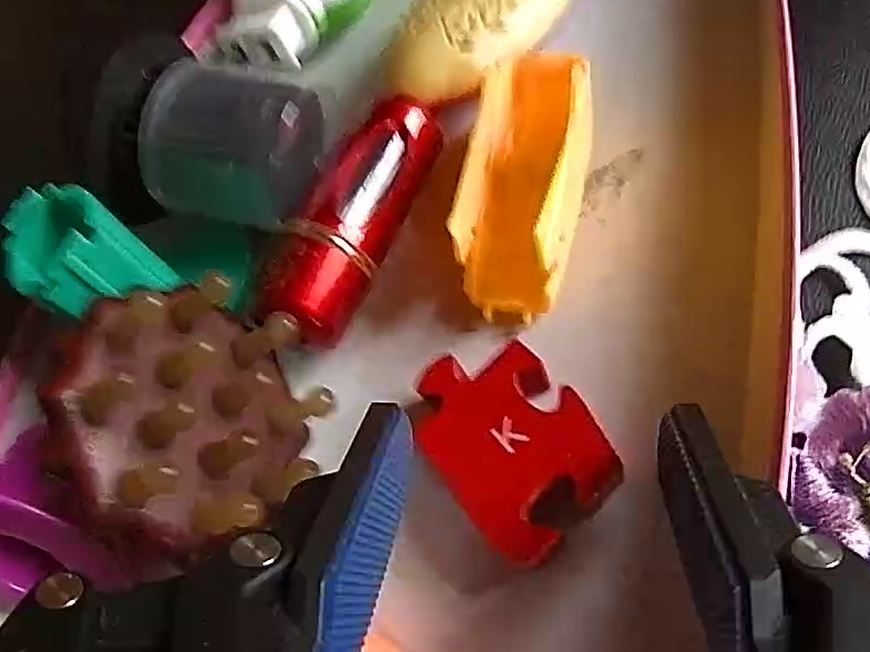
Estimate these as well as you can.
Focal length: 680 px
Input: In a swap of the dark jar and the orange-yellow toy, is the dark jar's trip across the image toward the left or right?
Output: right
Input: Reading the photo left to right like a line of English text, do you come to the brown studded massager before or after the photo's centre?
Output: before
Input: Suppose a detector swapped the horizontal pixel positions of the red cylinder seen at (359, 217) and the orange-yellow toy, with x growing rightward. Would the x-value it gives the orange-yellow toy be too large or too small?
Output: too small
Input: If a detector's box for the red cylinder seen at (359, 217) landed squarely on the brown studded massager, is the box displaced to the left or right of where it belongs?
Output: left
